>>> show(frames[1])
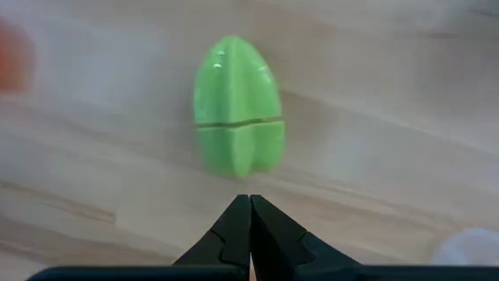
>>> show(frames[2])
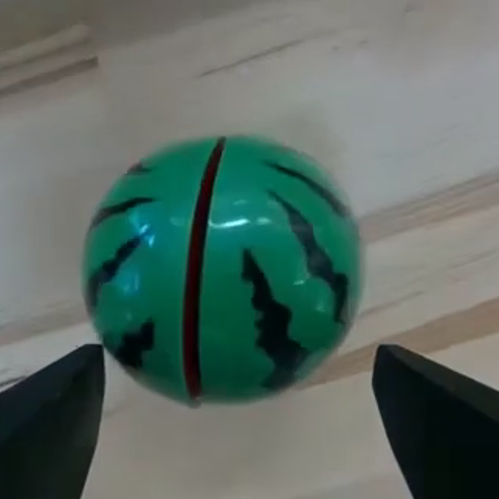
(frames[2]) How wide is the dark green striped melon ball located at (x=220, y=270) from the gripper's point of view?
About 5.7 cm.

